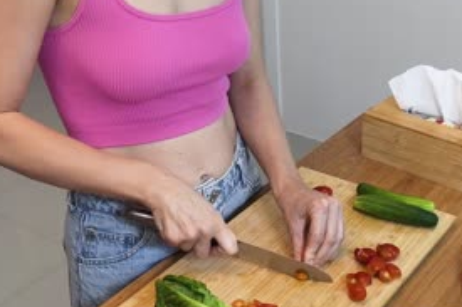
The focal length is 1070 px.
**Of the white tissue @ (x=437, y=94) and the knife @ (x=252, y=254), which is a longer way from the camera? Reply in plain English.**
That's the white tissue.

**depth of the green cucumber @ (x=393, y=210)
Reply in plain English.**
Maybe 144 cm.

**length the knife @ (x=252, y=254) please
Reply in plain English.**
Roughly 27 cm at its longest.

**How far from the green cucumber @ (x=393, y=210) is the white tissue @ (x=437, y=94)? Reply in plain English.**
Around 23 cm, point to point.

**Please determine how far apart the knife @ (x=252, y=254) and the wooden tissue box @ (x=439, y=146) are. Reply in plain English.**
It comes to 35 cm.

